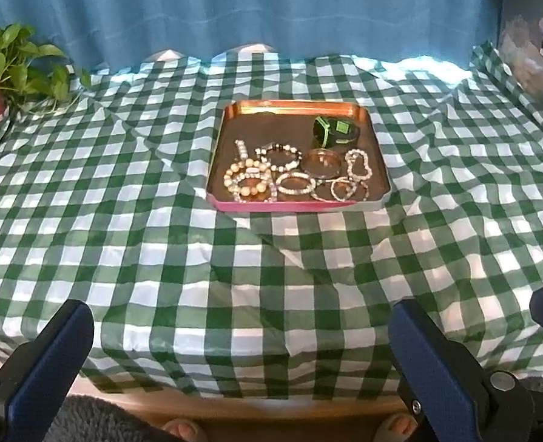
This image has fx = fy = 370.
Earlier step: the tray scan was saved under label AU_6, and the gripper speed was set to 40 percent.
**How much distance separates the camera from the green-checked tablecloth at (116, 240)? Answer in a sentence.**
Seen from the camera, the green-checked tablecloth at (116, 240) lies at a depth of 45.6 cm.

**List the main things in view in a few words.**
Tray, bracelets, checked cloth, blue curtain, leafy plant, gripper fingers

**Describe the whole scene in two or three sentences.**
A shiny, copper-toned tray holding several bracelets and a dark green item sits on a green and white checked cloth. A blue curtain hangs behind it, and a leafy plant is at the upper left. Dark gripper fingers reach in from the lower left and right.

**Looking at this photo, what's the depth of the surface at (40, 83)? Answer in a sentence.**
The surface at (40, 83) lies at roughly 67.4 cm from the camera.

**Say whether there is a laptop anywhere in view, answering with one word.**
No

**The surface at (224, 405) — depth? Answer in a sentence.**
The surface at (224, 405) sits 71.4 cm from the camera.

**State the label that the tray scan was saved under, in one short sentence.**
The tray scan was saved under the label AU_6.

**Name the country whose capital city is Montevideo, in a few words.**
Uruguay

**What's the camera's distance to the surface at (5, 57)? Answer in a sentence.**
In this image, the depth of the surface at (5, 57) is roughly 53.3 cm.

